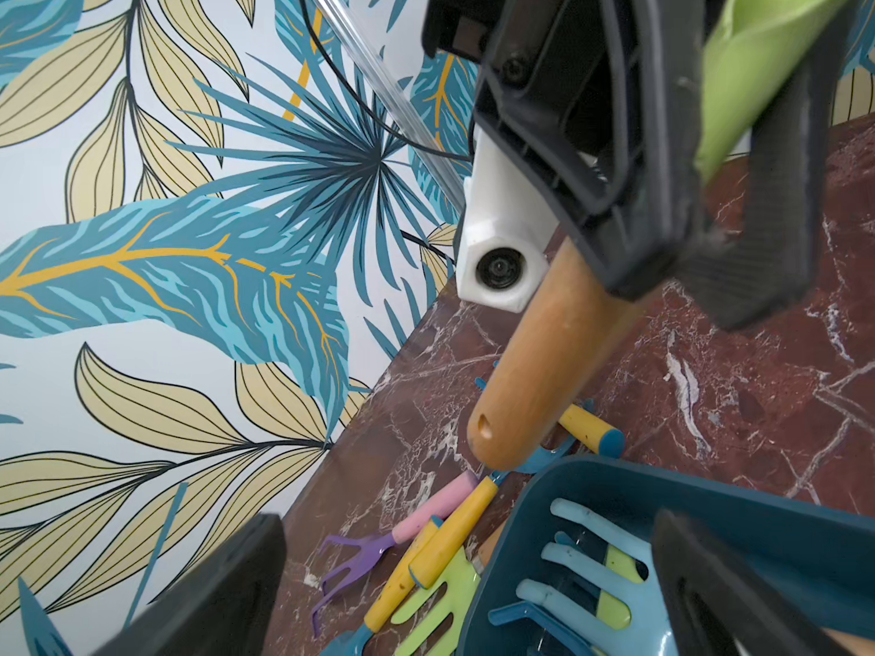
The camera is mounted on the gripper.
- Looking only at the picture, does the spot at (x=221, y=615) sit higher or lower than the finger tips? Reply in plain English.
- In the picture, the spot at (x=221, y=615) appears lower than the finger tips.
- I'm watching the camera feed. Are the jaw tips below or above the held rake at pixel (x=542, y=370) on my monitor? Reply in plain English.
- In the picture, the jaw tips are below the held rake at pixel (x=542, y=370).
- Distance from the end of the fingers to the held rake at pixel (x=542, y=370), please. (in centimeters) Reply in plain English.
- Approximately 4 centimetres.
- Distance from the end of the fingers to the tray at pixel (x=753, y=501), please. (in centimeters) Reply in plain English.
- Approximately 18 centimetres.
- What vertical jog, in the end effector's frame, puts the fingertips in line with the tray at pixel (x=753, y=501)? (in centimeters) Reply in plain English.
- Move 8 centimetres down.
